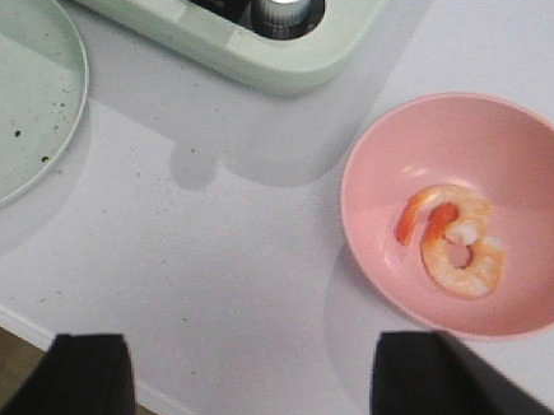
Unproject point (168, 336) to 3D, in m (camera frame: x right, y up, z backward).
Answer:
(-0.060, -0.071, -0.342)

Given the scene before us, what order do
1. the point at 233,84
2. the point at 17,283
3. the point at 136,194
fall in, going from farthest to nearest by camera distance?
the point at 233,84, the point at 136,194, the point at 17,283

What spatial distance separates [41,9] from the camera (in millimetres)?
405

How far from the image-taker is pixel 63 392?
9.2 centimetres

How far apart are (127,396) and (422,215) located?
28.8 cm

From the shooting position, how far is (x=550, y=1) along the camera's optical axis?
0.457 meters

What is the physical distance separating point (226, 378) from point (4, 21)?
275 millimetres

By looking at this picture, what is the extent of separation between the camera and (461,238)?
1.183ft

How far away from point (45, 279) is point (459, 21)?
1.054 feet

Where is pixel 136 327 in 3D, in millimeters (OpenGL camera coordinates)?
(-77, -66, -342)

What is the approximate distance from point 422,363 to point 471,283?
0.268m

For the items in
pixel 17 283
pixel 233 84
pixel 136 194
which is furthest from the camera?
pixel 233 84

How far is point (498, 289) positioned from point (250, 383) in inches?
5.76

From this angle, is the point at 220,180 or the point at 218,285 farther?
the point at 220,180

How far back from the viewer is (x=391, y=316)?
358 mm

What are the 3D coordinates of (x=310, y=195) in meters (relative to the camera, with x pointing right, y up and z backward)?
(0.020, 0.007, -0.383)

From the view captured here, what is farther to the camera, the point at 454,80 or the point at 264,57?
the point at 454,80

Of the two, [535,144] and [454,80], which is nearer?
[535,144]

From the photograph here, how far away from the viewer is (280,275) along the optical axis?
36.2 cm

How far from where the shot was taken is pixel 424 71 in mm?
425

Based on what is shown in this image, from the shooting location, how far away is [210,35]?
13.89 inches

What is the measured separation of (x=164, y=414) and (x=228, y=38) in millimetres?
208

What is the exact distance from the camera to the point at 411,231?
36.8cm
